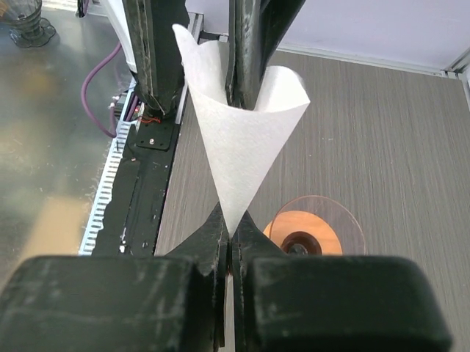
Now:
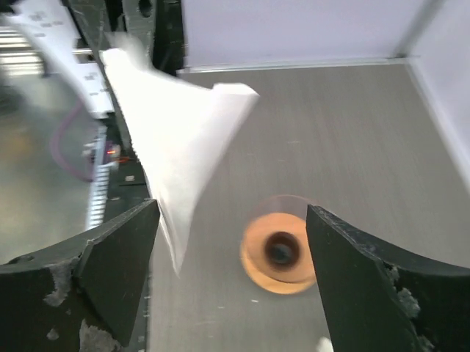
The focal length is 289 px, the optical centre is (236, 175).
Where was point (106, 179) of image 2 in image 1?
[127, 137]
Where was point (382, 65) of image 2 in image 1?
[435, 76]
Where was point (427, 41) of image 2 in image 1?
out of view
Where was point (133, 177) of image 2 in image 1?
[153, 141]
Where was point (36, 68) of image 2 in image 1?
[71, 4]
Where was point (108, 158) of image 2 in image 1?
[134, 115]
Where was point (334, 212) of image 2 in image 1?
[355, 220]
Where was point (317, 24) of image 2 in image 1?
[378, 18]
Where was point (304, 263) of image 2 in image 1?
hidden
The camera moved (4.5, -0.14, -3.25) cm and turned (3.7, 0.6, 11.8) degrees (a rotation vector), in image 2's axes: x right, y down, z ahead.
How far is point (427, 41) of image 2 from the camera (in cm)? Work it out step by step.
Same point in image 1: out of view, so can't triangulate
Depth by eye: about 77.6 cm
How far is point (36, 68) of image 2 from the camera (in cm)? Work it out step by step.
Same point in image 1: (71, 4)
Lens distortion: small
Without the rotation = (71, 4) rotated by (-3.7, -0.6, -11.8) degrees = (43, 63)
Parallax in x = 43 - 36 = 7 px, too small to triangulate
Depth by eye: about 77.2 cm
